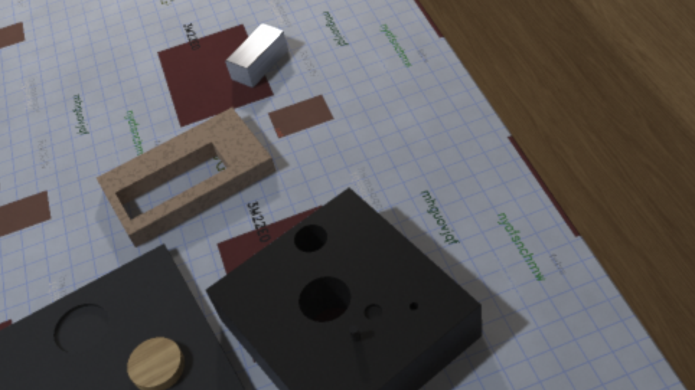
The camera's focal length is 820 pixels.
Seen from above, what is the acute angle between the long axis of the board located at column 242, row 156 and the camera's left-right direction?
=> 32 degrees.
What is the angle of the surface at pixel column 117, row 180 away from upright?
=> 89 degrees.
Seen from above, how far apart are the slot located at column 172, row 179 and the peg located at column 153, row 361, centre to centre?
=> 165 millimetres.
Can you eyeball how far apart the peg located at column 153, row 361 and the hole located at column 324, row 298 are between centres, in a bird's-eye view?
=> 124 millimetres.
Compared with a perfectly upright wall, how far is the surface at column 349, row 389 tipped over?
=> 90 degrees.
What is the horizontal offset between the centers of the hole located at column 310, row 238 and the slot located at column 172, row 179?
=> 150 millimetres.
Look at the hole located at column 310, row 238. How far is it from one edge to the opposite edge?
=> 24 millimetres.
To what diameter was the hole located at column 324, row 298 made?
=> 35 millimetres.
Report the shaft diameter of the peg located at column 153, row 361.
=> 37 millimetres.
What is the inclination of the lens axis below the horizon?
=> 51 degrees.
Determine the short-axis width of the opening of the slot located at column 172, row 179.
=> 35 millimetres.
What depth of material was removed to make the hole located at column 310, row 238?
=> 29 millimetres.
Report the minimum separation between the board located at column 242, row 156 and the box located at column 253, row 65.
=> 41 millimetres.
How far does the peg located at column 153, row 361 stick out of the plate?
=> 9 millimetres.
